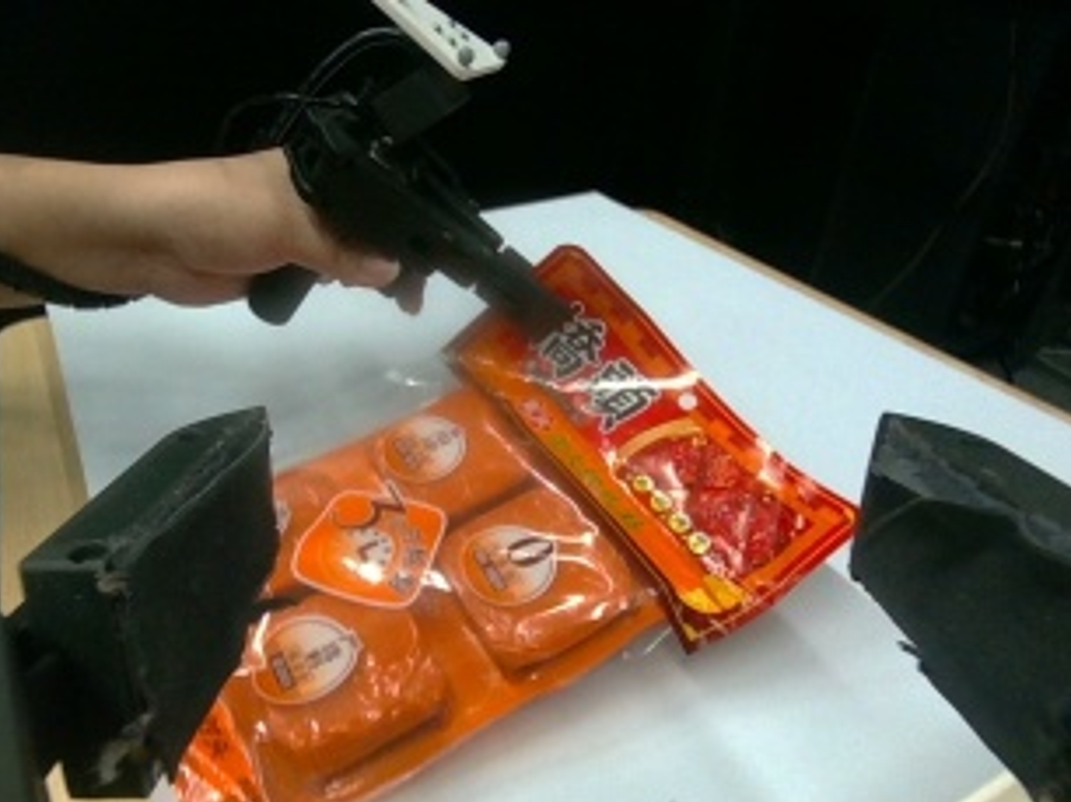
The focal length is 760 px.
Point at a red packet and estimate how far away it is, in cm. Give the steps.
Position in the image: (729, 520)
Endpoints: (554, 335), (784, 594)
Apparent size = √((784 − 554)² + (594 − 335)²) = 346 px
Real size ≈ 14.7 cm
Depth = focal length × real size / apparent size = 760 × 14.7 / 346 = 32.3 cm
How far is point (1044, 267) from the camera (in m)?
1.52
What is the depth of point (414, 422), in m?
0.35
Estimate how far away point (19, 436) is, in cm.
41.9
